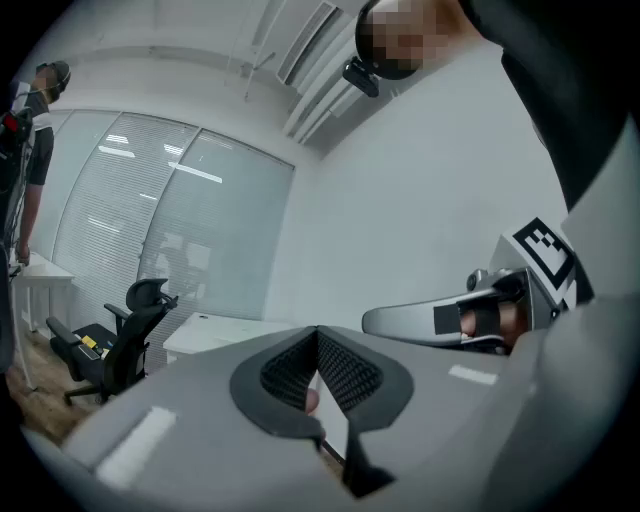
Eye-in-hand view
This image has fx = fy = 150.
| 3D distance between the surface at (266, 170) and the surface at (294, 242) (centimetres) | 81.1 |
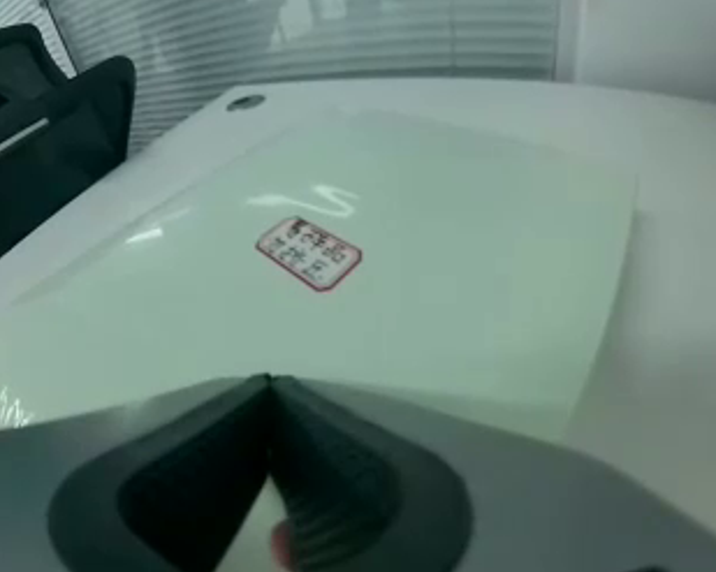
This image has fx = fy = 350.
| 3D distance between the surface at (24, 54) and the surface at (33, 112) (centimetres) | 16.2 |
